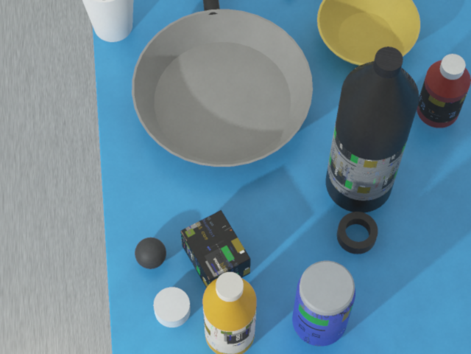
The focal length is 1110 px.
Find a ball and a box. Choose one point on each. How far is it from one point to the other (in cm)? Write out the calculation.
Ball: at (150, 253), depth ≈ 138.2 cm
Box: at (215, 248), depth ≈ 136.9 cm
Gap across the image ≈ 8.1 cm
Depth gap = 138.2 - 136.9 = 1.3 cm
Total distance = √(gap across the image² + depth gap²) = √(8.1² + 1.3²) = 8.2 cm
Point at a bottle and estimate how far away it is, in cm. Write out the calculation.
Location: (229, 314)
Edges: (204, 313), (255, 313)
Size in pixels = 255 - 204 = 51 px
True size ≈ 5.8 cm
Depth = focal length · true size / size in pixels = 1110 · 5.8 / 51 = 126.2 cm
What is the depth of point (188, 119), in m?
1.50
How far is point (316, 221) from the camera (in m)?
1.44
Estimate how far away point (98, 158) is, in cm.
233.3
